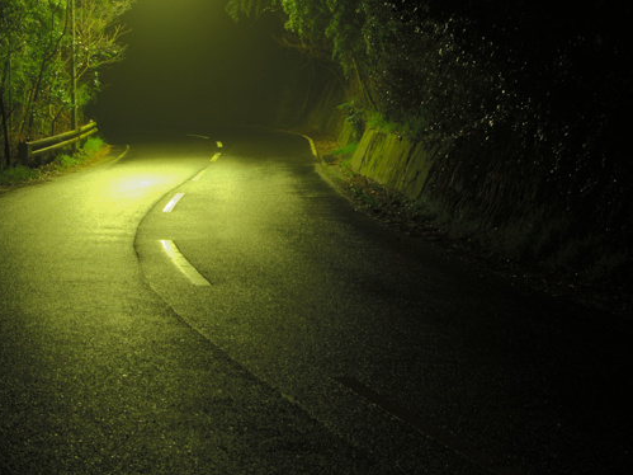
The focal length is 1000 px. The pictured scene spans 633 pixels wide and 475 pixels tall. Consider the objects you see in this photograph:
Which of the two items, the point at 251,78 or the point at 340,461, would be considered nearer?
the point at 340,461

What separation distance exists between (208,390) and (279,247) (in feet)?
19.9

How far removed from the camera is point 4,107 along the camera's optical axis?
962 inches

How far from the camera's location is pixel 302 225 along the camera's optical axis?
14.2 metres

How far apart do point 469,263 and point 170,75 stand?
216 ft

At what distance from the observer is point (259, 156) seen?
29547 mm

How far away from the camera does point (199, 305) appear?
8.44m

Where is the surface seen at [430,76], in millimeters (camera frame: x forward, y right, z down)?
(17982, 2039, -2873)

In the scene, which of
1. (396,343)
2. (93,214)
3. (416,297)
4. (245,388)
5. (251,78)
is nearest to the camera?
(245,388)

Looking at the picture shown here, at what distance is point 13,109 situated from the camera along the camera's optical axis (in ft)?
87.8

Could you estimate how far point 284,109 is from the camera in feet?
185

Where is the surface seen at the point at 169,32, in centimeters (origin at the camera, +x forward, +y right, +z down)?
(7554, -1123, -1565)

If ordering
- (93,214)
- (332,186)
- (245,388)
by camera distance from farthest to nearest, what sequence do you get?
(332,186), (93,214), (245,388)

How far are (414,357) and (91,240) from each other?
635 cm

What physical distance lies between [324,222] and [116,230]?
312 centimetres

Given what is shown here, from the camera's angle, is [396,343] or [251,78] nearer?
[396,343]

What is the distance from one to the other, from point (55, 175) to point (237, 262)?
1324cm

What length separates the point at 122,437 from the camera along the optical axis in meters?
5.06

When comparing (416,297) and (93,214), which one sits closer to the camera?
(416,297)

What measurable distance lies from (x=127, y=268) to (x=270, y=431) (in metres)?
5.25

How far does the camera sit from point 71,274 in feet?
31.9

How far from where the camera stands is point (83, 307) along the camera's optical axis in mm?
8188

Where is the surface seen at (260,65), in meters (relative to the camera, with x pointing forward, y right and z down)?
(64.59, -3.62, -11.17)
